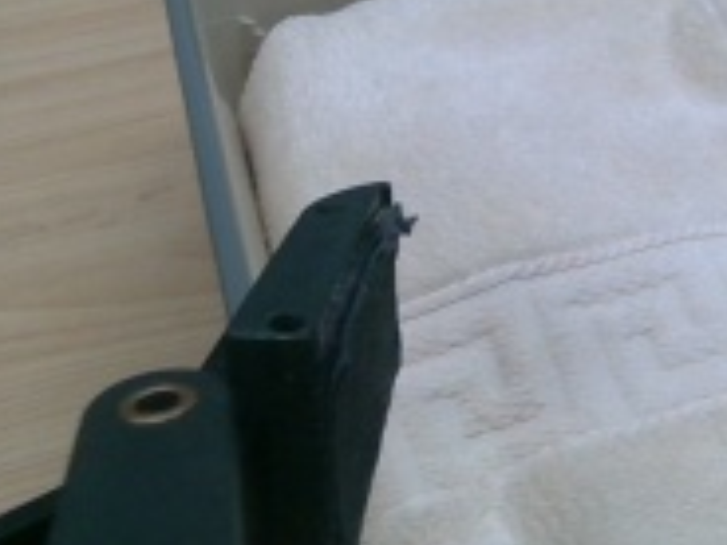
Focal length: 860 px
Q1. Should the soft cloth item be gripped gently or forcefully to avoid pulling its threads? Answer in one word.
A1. Gently

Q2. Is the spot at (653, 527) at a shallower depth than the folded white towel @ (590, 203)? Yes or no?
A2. yes

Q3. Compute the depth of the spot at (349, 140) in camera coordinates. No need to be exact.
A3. 23 centimetres

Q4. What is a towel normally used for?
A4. Drying hands or the body

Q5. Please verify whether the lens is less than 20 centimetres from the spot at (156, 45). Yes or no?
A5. no

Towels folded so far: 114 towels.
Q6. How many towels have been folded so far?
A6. 114 towels

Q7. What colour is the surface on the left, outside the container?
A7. Light wood brown

